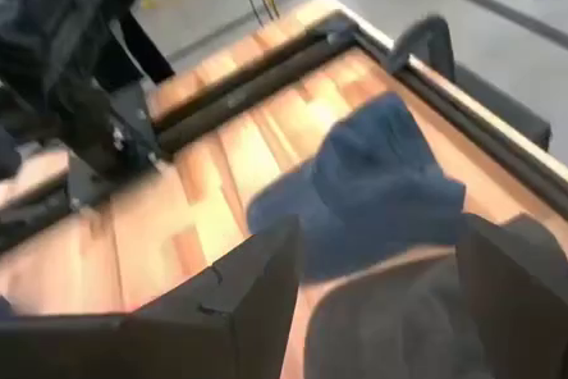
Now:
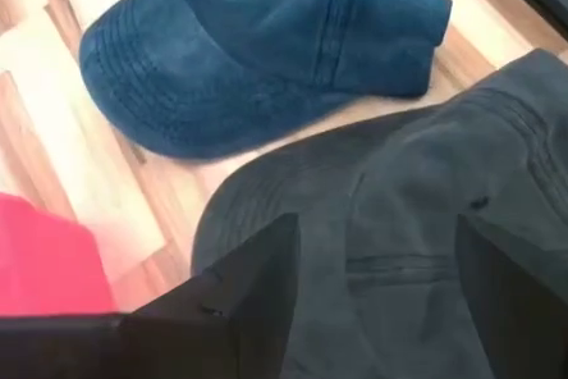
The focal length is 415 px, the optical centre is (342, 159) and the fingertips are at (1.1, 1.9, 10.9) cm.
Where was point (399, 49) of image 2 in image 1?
[435, 213]
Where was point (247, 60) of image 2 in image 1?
[346, 219]
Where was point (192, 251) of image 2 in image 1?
[303, 351]
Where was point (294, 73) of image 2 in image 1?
[373, 227]
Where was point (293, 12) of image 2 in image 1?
[374, 192]
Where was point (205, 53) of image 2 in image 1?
[321, 214]
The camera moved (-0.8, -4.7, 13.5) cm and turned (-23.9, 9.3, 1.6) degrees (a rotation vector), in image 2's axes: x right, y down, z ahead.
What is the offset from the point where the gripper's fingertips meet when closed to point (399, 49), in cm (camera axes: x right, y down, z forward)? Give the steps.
Same point in image 1: (435, 213)
Lens distortion: small
Without the rotation = (435, 213) rotated by (23.9, -9.3, -1.6) degrees = (366, 35)
Disparity in x = 366 - 399 = -33 px
Pixels from centre = 366 - 342 = 24 px
Depth = (focal length * move right - pixels from centre * move ahead) / disparity = (415 * (-0.8) - 24 * 13.5) / (-33) = (-332 - 324) / (-33) = -656 / (-33) = 19.9 cm
Right of the camera = (x - centre x) * depth / focal length = (399 - 342) * 19.9 / 415 = 2.7 cm
Down from the camera = (y - centre y) * depth / focal length = (49 - 159) * 19.9 / 415 = -5.3 cm
From the fingertips = (right, down, depth) - fingertips = (2.7, -5.3, 19.9) - (1.1, 1.9, 10.9) = (1.6, -7.2, 9.0) cm
Would the fingertips close on that exact spot? no
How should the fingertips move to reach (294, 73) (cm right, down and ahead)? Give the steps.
Same point in image 1: (373, 227)
Lens distortion: small
Without the rotation = (373, 227) rotated by (23.9, -9.3, -1.6) degrees = (304, 51)
Disparity in y = 51 - 73 = -22 px
Pixels from centre = 51 - 159 = -108 px
Depth = (focal length * move down - pixels from centre * move ahead) / disparity = (415 * (-4.7) - (-108) * 13.5) / (-22) = (-1950.5 - (-1458)) / (-22) = -492.5 / (-22) = 22.4 cm
Right of the camera = (x - centre x) * depth / focal length = (294 - 342) * 22.4 / 415 = -2.6 cm
Down from the camera = (y - centre y) * depth / focal length = (73 - 159) * 22.4 / 415 = -4.6 cm
From the fingertips = (right, down, depth) - fingertips = (-2.6, -4.6, 22.4) - (1.1, 1.9, 10.9) = (-3.7, -6.5, 11.5) cm
Would the fingertips close on that exact spot? no
